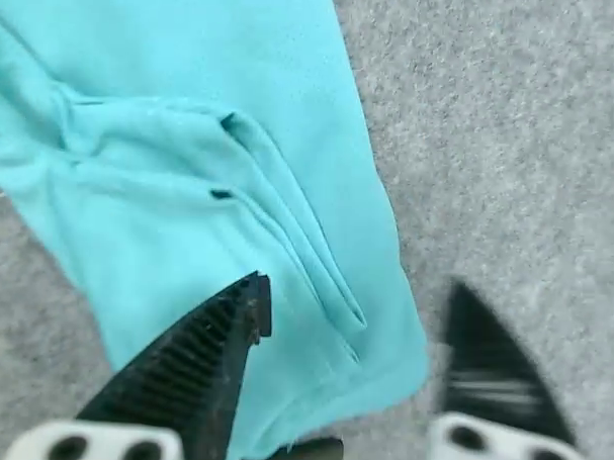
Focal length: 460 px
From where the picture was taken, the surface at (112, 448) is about 0.07 meters away.
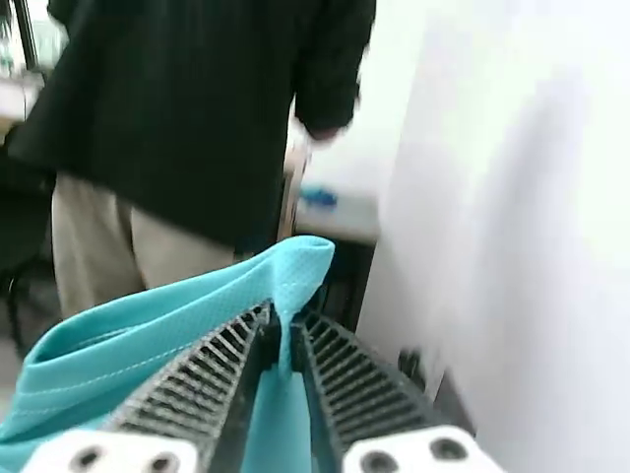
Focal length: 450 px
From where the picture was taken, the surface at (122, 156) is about 0.68 meters away.
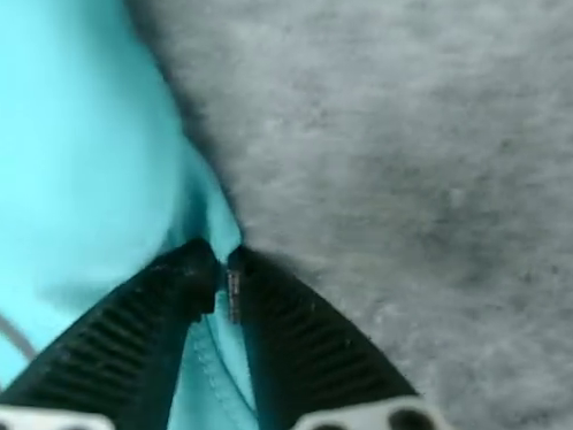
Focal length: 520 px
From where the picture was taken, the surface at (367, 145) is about 0.10 meters away.
